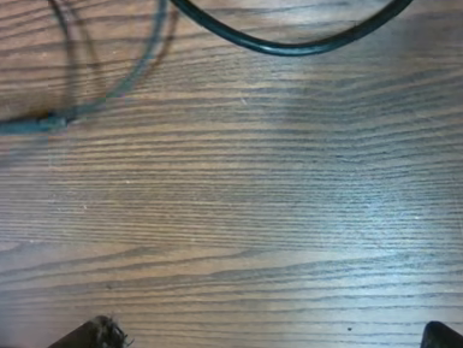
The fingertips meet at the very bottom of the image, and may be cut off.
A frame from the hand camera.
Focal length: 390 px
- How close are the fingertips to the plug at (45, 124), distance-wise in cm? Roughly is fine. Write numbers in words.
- twenty centimetres
